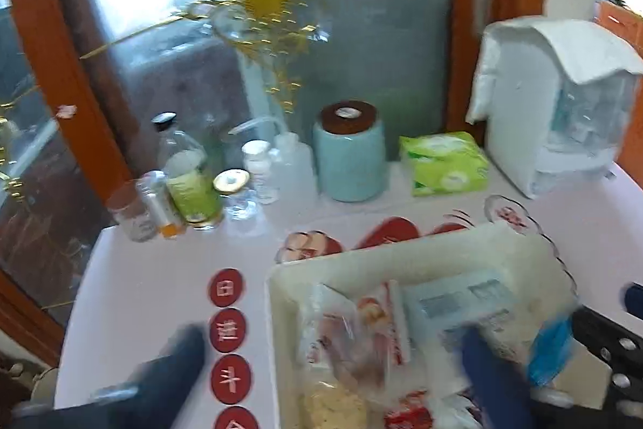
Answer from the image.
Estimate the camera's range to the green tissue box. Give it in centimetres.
47.3 cm
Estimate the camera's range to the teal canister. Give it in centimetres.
45.0 cm
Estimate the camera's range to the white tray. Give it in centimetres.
26.4 cm
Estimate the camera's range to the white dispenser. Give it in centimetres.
33.9 cm
